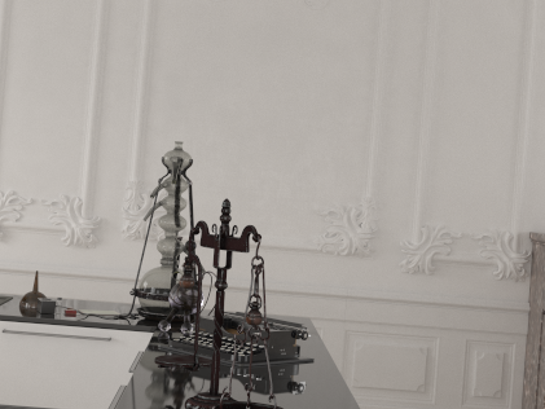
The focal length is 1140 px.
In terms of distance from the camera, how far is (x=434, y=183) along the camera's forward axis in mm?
6953

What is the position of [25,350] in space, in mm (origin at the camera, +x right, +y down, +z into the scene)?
(-855, 502, 3968)

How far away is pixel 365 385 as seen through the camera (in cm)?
695

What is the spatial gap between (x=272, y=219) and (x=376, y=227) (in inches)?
24.6

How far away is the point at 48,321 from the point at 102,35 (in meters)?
3.22

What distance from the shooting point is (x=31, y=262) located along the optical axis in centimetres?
688

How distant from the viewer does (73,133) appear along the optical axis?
6.87 metres

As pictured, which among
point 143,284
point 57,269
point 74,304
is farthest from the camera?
point 57,269

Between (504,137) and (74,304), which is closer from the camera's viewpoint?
(74,304)

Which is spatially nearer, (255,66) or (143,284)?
(143,284)

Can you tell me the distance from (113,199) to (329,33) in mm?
1653

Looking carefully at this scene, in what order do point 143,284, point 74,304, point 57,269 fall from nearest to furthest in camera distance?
point 143,284
point 74,304
point 57,269

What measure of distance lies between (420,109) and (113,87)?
1.86 meters

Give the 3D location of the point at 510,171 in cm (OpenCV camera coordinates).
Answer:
(144, -20, 697)

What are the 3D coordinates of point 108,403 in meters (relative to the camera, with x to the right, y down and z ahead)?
(-0.57, 0.68, 3.98)

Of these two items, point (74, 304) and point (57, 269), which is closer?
point (74, 304)

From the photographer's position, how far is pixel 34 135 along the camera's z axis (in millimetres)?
6862

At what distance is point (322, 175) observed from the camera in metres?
6.93

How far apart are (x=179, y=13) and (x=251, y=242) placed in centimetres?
145

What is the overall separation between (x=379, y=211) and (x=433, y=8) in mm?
1272

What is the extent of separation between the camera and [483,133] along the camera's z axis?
22.8ft

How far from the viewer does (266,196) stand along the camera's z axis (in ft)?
22.7

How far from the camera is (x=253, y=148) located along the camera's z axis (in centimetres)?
691
